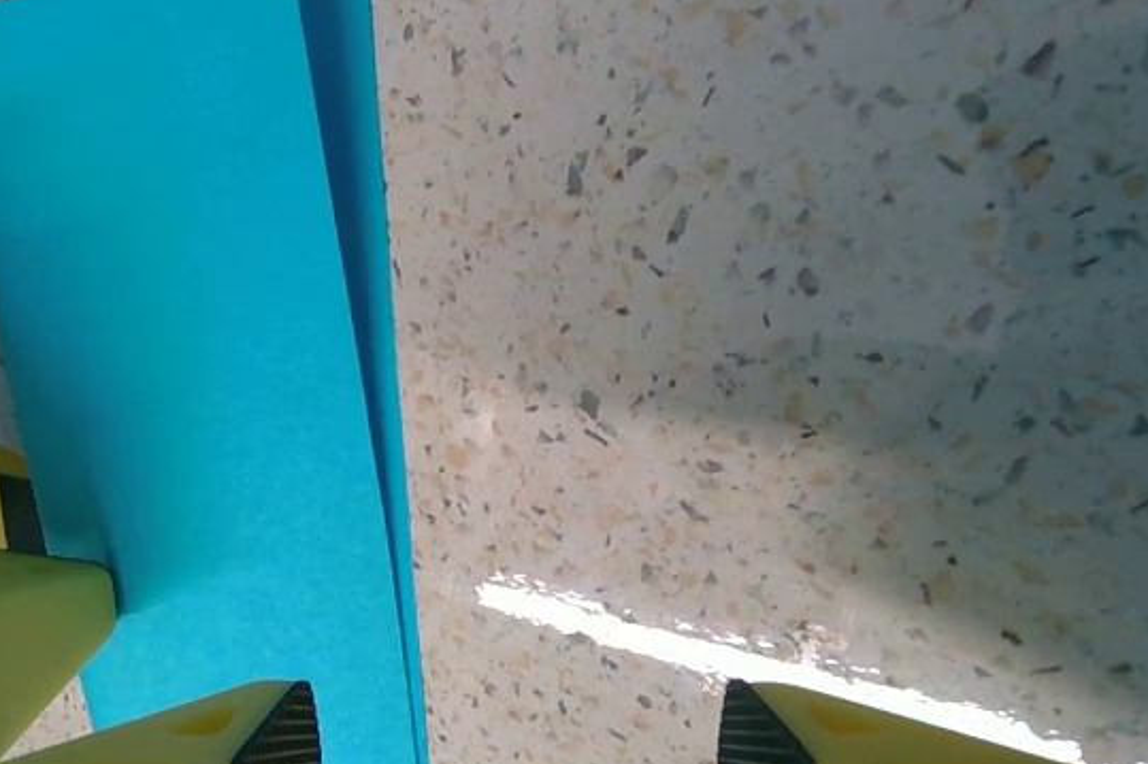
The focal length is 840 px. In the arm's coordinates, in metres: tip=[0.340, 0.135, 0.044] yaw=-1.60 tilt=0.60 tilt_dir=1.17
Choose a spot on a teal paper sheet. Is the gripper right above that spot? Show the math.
Teal paper sheet: at (137, 128)
Going straight down, the gripper lands at: (653, 593)
Error right in the picture ≈ -0.092 m
Error up in the picture ≈ 0.069 m
Picture right, in the arm's axes = (cos(yaw), sin(yaw)) = (cos(-1.60), sin(-1.60)) = (-0.029, -1.000)
Picture up, in the arm's axes = (-sin(yaw), cos(yaw)) = (1.000, -0.029)
Move = error right * picture right + error up * picture up = -0.092 * (-0.029, -1.000) + 0.069 * (1.000, -0.029) = (0.072, 0.090) m
New position = tip + move = (0.340, 0.135) + (0.072, 0.090) = (0.412, 0.225) m
Length of the move = sqrt(0.072^2 + 0.090^2) = 0.115 m
Lined up (within 0.02 m)? 0.115 >= 0.02, so no
